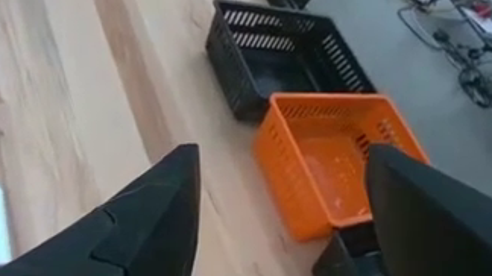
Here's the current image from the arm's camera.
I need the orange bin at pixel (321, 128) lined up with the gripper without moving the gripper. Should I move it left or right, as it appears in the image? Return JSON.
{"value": "left"}
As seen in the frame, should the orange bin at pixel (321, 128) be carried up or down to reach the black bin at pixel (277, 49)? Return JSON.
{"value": "up"}
